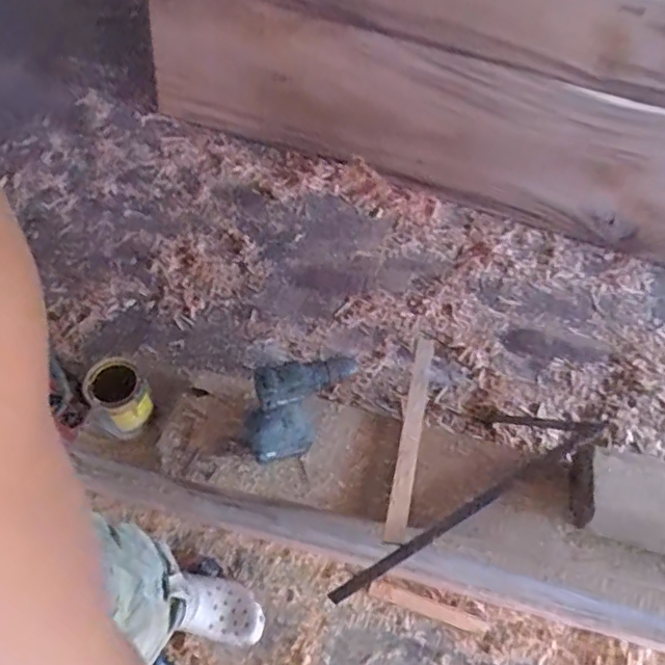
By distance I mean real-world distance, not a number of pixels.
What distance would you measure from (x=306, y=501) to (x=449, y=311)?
2.482ft

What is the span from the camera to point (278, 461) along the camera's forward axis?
106.7 cm

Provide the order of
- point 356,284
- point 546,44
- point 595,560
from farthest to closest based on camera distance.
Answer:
point 356,284, point 546,44, point 595,560

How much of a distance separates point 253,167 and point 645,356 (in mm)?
1257

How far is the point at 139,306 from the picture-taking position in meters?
1.59

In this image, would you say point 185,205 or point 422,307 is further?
point 185,205

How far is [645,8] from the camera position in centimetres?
130.2

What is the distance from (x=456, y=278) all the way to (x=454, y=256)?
2.85 inches

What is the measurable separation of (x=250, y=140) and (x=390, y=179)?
1.523 feet

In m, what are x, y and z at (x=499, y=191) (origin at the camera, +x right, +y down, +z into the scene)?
(0.492, -0.416, 1.747)

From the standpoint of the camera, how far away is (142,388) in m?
1.10

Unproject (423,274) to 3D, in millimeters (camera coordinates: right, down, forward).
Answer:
(258, -163, 1677)

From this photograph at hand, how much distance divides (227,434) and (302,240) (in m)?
0.79

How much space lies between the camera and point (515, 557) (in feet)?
3.40

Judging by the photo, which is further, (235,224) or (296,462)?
(235,224)

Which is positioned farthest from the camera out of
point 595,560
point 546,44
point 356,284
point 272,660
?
point 356,284

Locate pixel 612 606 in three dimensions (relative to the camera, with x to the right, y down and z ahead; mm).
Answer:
(500, 489, 1058)

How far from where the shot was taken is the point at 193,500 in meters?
1.20

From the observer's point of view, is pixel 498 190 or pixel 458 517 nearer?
pixel 458 517

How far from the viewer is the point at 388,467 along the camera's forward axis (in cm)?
106.5

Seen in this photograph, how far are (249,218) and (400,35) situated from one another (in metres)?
0.65

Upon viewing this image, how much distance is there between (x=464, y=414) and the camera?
146.9cm

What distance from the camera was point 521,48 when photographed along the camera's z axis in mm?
1454
